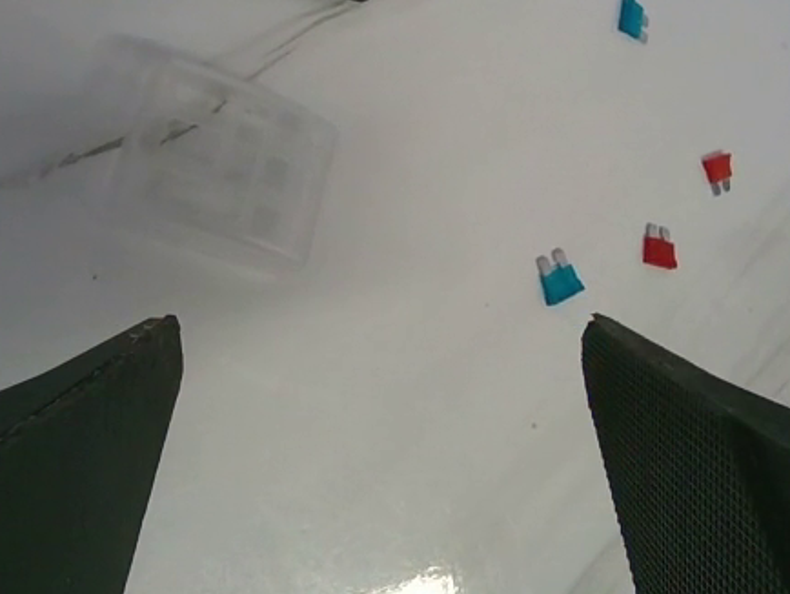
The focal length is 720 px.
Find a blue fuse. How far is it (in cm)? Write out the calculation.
Position in the image: (559, 281)
Endpoints: (546, 257), (567, 299)
Size in the image = sqrt((567 - 546)^2 + (299 - 257)^2) = 47 px
Real size ≈ 2.0 cm
Distance from the camera = focal length * real size / size in the image = 720 * 2.0 / 47 = 30.6 cm
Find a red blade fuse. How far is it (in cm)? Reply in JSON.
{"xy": [718, 163], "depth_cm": 35.6}
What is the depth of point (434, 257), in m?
0.26
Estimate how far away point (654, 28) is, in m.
0.35
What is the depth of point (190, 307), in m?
0.21
